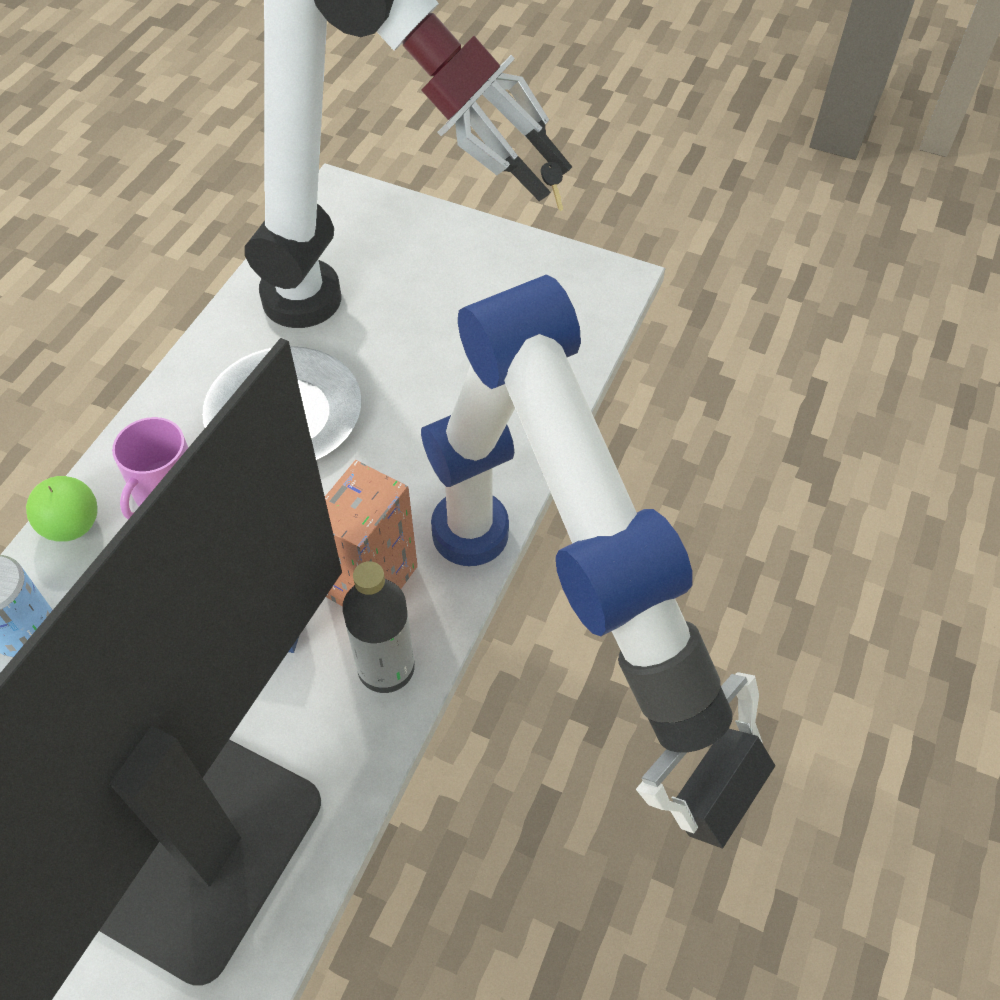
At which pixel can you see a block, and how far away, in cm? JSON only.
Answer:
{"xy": [726, 785], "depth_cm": 86.6}

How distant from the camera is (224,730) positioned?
101.8cm

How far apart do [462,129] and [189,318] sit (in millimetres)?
1739

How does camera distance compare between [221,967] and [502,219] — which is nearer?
[221,967]

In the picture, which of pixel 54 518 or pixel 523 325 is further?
pixel 54 518

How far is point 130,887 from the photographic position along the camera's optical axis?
1065 mm

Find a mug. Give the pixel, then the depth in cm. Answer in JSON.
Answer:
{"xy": [146, 454], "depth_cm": 134.4}

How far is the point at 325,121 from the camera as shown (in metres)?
3.15

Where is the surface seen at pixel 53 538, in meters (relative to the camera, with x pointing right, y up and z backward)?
(-0.529, -0.046, -1.267)

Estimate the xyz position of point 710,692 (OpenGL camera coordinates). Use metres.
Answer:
(0.163, -0.149, -0.826)

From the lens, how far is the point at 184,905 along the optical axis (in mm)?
1056

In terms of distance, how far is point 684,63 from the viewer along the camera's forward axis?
331.5 cm

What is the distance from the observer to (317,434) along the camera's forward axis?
1.39 meters

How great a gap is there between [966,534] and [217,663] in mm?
1898

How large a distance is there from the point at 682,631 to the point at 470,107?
0.63 metres

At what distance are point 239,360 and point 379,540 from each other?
1.449 feet

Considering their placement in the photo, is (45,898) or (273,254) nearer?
(45,898)

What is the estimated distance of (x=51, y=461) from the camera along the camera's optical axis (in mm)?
2448

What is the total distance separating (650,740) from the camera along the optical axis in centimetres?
208.0
